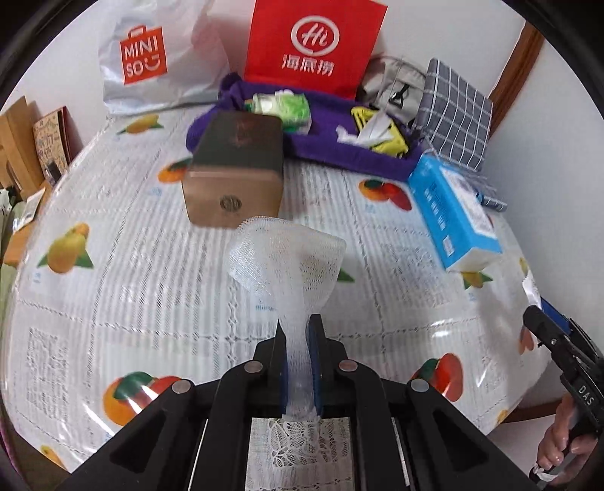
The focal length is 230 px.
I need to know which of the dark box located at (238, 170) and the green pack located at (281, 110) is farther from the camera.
The green pack.
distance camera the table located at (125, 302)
It's roughly 15 centimetres from the lens.
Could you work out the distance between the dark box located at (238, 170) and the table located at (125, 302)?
Somewhere around 14 centimetres.
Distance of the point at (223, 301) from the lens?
Around 17 centimetres.
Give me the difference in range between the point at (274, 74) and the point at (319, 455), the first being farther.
20 centimetres.
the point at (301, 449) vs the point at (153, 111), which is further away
The point at (153, 111) is the more distant one.
